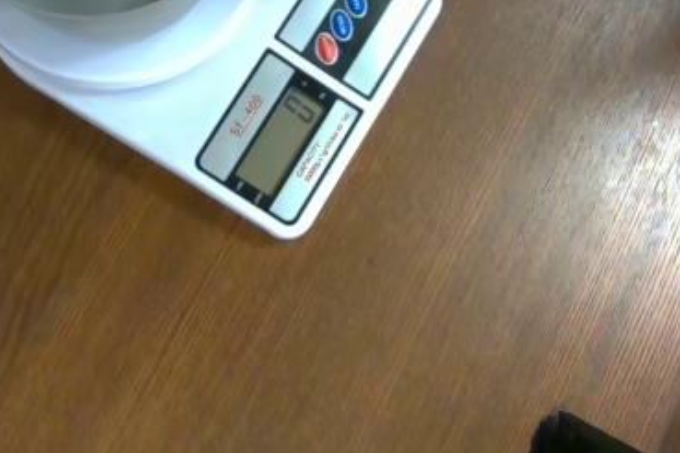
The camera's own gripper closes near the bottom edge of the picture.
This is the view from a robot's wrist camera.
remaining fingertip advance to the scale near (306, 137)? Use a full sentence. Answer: To be level with the scale near (306, 137), the gripper must still advance 20.7 cm.
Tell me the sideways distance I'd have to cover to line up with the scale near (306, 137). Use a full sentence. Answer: The left-right offset of the scale near (306, 137) with respect to the end effector is 2.2 cm to the right.
